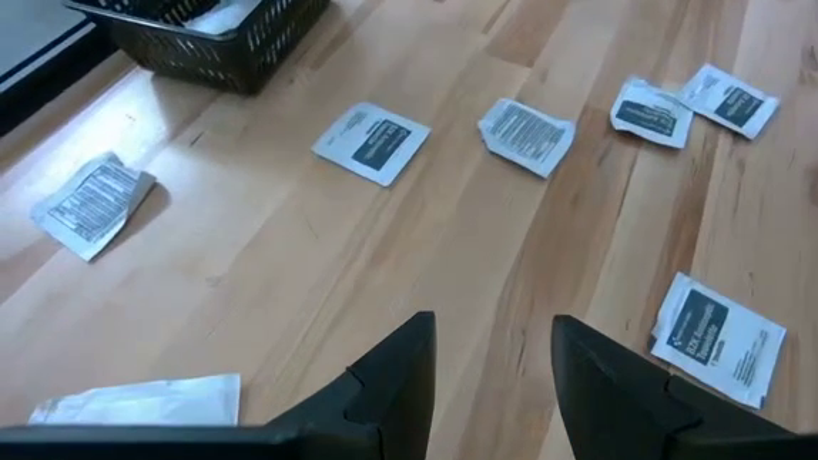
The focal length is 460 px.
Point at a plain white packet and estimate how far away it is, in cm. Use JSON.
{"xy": [197, 400], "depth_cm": 21.1}
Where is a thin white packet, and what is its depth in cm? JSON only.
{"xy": [717, 94], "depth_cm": 32.3}
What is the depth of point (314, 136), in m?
0.296
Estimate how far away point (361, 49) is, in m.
0.340
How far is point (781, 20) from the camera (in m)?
0.372
